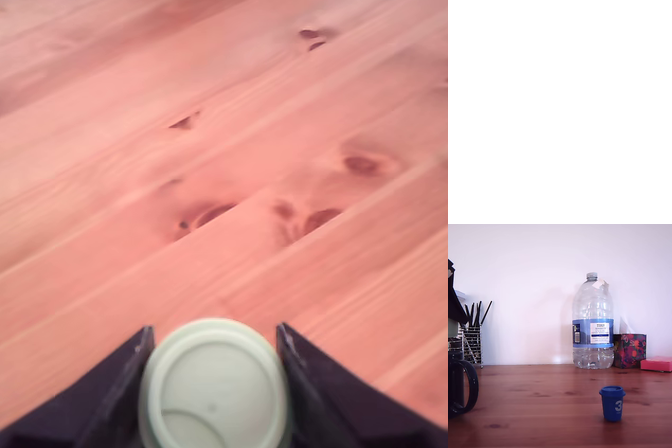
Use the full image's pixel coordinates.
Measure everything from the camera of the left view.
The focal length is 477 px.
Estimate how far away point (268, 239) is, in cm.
31.6
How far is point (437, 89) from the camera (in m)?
0.374
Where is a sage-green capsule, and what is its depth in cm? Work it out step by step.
Location: (214, 399)
Endpoints: (139, 400), (288, 400)
Span in the image = 288 − 139 = 149 px
Physical span ≈ 3.3 cm
Distance from the camera = focal length × physical span ÷ span in the image = 477 × 3.3 ÷ 149 = 10.6 cm
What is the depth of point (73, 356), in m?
0.285
